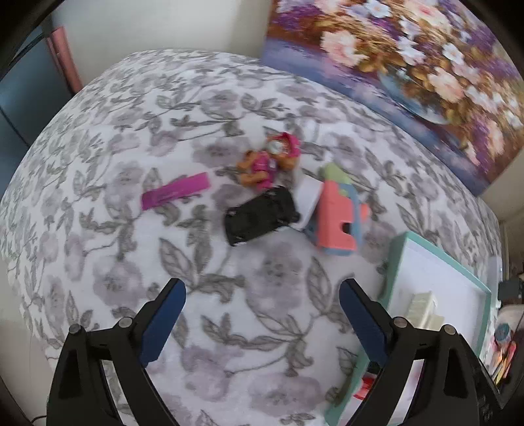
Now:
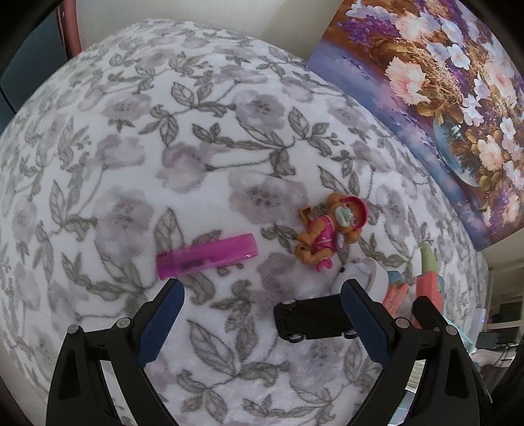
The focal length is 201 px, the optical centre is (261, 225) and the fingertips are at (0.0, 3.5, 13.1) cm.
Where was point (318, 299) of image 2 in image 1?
[250, 201]
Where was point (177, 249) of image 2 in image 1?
[156, 189]
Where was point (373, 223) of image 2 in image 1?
[320, 159]
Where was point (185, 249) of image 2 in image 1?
[160, 188]
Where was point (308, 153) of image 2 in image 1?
[254, 120]
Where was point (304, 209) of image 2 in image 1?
[247, 153]
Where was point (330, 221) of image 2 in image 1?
[265, 153]
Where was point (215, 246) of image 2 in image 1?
[179, 183]
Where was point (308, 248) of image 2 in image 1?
[245, 172]
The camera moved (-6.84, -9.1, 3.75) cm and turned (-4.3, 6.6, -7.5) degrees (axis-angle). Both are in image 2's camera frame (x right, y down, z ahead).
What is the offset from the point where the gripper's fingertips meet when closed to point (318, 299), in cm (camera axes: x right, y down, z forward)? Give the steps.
Same point in image 1: (250, 201)
Lens distortion: small
Corrected for the turn = (250, 201) rotated by (4.3, -6.6, 7.5) degrees = (231, 182)
Disparity in y = 182 - 299 = -117 px
Pixels from centre = 182 - 225 = -43 px
Depth = (focal length * move down - pixels from centre * move ahead) / disparity = (201 * (-9.1) - (-43) * 3.75) / (-117) = (-1829.1 - (-161.25)) / (-117) = -1667.85 / (-117) = 14.3 cm
Right of the camera: about 4.4 cm
Down from the camera: about 5.7 cm
From the fingertips = (right, down, depth) - fingertips = (4.4, 5.7, 14.3) - (0.0, 3.5, 13.1) = (4.4, 2.2, 1.2) cm
Would closing now pinch that exact spot? no
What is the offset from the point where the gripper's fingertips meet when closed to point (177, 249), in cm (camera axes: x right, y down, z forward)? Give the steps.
Same point in image 1: (156, 189)
Lens distortion: too large to triangulate
Estimated depth: about 15.2 cm
Right of the camera: about -6.7 cm
Down from the camera: about 2.0 cm
From the fingertips = (right, down, depth) - fingertips = (-6.7, 2.0, 15.2) - (0.0, 3.5, 13.1) = (-6.7, -1.5, 2.1) cm
Would closing now pinch that exact spot? no
